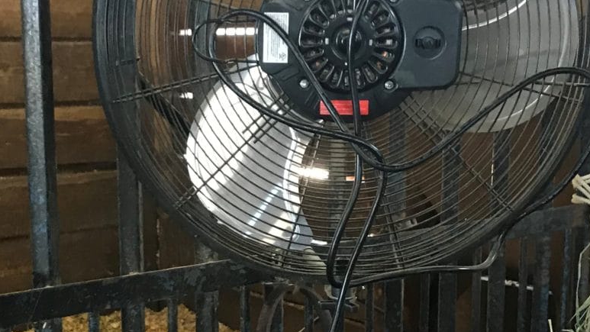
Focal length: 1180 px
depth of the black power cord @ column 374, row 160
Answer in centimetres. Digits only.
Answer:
121.0
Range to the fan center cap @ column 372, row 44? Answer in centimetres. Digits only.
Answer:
123.2
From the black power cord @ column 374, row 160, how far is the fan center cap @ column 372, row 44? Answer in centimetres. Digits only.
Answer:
12.3
